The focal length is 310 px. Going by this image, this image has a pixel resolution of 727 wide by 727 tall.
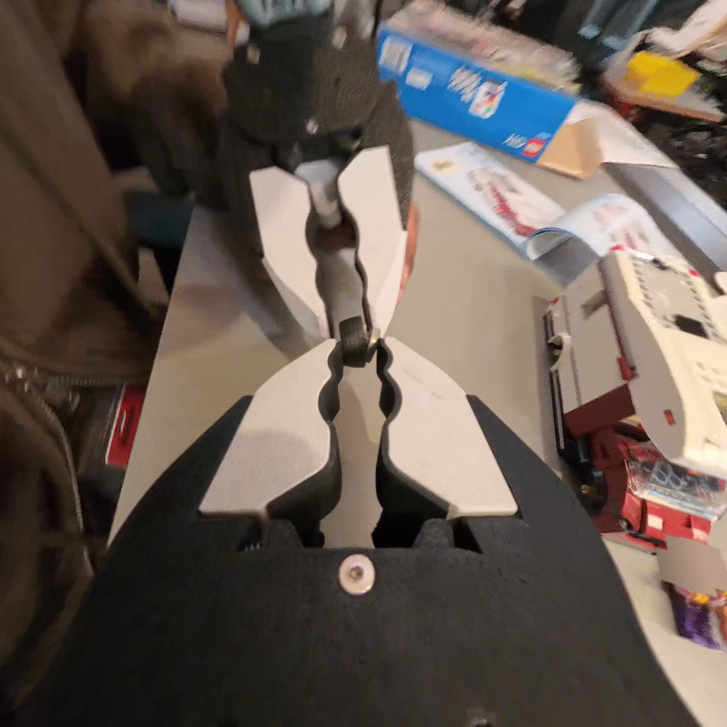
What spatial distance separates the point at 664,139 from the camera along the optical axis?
3.283m

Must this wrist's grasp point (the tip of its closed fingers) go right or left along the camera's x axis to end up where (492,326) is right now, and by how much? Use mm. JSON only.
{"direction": "right", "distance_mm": 110}

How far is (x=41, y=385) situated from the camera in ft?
0.454

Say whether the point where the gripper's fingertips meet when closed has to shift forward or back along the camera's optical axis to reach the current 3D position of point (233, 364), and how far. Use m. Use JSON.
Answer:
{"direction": "forward", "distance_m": 0.053}

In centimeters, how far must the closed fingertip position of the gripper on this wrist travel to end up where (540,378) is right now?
17.1

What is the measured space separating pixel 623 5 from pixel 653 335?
7.157ft

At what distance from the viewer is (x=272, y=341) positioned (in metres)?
0.212

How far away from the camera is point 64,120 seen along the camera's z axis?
160 millimetres

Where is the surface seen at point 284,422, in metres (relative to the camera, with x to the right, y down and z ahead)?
(-0.022, 0.016, 0.085)

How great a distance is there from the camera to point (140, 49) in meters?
0.204

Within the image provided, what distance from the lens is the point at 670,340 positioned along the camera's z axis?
16.6cm

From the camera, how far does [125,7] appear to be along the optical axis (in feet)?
0.656

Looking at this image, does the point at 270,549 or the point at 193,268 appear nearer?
the point at 270,549

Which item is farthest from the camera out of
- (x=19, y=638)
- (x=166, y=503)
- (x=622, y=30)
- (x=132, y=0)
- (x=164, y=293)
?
(x=622, y=30)

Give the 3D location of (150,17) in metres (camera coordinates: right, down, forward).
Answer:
(-0.144, -0.233, 0.206)

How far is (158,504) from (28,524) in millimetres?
139

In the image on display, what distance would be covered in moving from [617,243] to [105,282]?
1.359 feet

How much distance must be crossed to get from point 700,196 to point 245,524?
31.02 inches

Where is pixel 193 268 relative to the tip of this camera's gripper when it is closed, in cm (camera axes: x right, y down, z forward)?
(-12.8, -6.4, 8.7)

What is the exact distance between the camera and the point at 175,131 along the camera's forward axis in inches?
8.37

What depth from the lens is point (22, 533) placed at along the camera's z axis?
0.136m

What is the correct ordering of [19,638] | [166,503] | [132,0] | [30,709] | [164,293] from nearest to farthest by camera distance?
[30,709] < [166,503] < [19,638] < [132,0] < [164,293]

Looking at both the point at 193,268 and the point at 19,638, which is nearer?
the point at 19,638

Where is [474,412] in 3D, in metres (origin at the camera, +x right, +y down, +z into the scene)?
(0.032, 0.014, 0.088)

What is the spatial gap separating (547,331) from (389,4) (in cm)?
166.3

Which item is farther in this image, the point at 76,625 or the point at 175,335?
the point at 175,335

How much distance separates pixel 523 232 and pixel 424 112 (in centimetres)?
25.3
